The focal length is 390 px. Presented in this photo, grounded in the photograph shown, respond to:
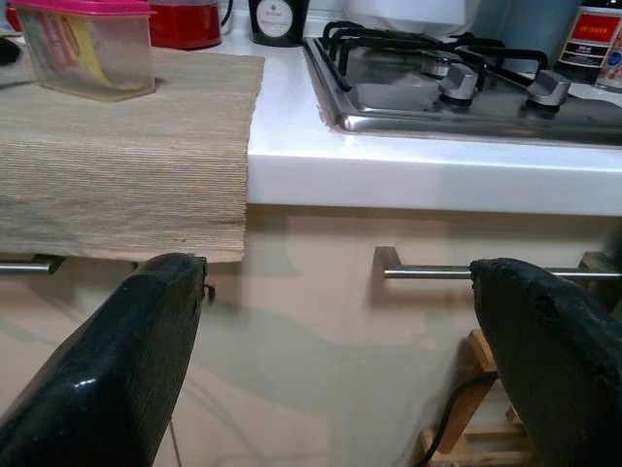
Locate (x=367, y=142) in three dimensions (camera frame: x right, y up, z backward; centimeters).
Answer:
(4.2, 6.0, -27.3)

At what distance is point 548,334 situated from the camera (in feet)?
0.23

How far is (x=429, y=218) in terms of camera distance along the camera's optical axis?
286mm

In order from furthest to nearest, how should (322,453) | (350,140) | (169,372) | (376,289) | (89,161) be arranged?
(322,453) > (376,289) > (350,140) > (89,161) > (169,372)

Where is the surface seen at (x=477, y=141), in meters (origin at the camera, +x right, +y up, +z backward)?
(0.129, 0.065, -0.294)

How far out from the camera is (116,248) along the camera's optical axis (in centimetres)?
24.9

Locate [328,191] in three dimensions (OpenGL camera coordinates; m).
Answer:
(0.014, 0.024, -0.255)

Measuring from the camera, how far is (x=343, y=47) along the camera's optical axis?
42.2 cm

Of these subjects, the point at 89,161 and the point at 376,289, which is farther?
the point at 376,289

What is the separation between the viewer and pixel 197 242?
0.25 meters

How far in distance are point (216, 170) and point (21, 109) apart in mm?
152

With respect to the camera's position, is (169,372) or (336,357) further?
(336,357)

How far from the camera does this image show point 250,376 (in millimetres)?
375

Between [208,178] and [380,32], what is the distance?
417 millimetres

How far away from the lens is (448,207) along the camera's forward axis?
26.7 cm

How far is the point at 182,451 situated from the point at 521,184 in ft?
1.43

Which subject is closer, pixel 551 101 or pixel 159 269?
pixel 159 269

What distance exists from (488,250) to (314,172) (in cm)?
15.7

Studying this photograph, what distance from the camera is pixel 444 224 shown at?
0.29 m

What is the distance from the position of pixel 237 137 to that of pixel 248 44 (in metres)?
0.45

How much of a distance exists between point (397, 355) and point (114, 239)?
10.52 inches

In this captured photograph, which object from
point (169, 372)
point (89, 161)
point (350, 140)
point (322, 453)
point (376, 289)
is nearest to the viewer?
point (169, 372)

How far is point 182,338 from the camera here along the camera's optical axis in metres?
0.08
